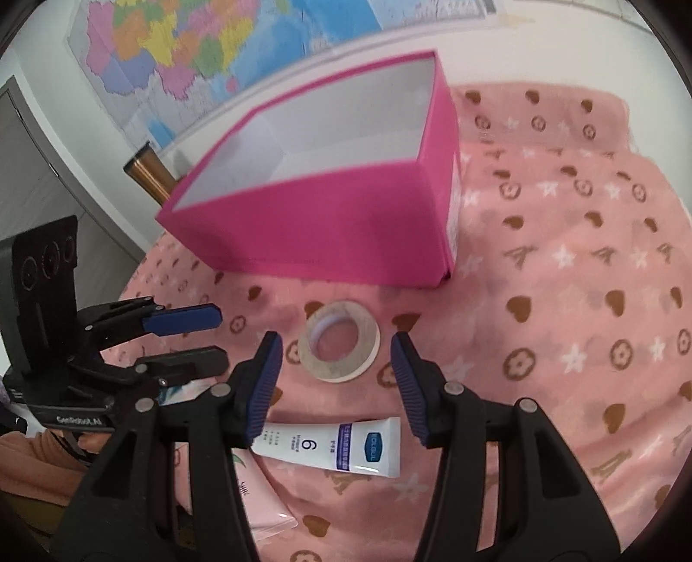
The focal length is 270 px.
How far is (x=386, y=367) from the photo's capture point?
15.8 centimetres

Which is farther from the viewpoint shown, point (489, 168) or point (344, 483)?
point (489, 168)

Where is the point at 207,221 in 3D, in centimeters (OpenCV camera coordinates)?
(-10.9, -4.2, 20.5)

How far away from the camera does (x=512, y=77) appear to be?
0.675 feet

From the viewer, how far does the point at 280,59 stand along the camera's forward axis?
0.296 meters

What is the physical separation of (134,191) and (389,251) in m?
1.155

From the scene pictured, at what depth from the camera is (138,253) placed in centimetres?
122.2

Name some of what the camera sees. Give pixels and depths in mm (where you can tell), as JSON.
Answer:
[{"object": "magenta box", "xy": [325, 229], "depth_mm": 160}, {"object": "copper tumbler", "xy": [149, 173], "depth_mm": 441}, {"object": "white tape roll", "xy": [340, 342], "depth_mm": 183}, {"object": "white tube", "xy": [337, 445], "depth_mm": 126}, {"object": "pink hand-cream tube", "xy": [260, 497]}]

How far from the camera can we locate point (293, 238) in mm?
182

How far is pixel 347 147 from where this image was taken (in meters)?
0.346

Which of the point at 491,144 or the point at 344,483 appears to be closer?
the point at 344,483

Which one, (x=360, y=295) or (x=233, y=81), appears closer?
(x=360, y=295)

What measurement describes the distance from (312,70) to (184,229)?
11.11 inches

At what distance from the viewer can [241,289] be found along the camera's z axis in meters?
0.269

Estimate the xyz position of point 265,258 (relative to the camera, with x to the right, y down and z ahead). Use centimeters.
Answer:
(-6.2, -1.1, 22.9)

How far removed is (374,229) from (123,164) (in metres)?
1.032

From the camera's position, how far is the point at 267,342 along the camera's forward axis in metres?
0.105

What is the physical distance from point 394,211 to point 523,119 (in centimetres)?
26.8
